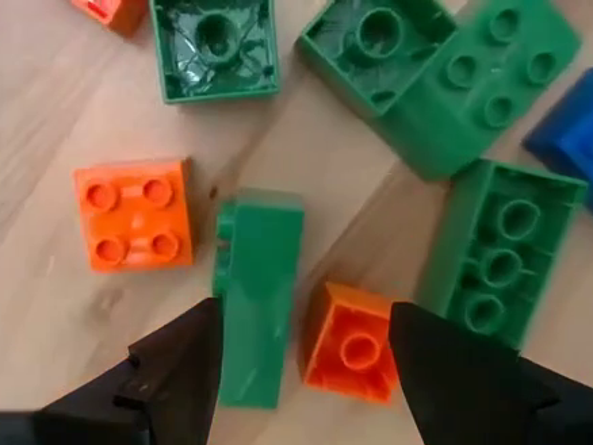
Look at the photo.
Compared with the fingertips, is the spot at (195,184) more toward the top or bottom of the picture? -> The spot at (195,184) is closer to the top edge than the fingertips.
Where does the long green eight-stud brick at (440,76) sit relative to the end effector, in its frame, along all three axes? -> 1.6 inches right, 2.3 inches up and 1.5 inches forward in the hand's frame.
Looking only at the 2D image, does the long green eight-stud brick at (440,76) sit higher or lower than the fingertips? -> In the 2D image, the long green eight-stud brick at (440,76) appears higher than the fingertips.
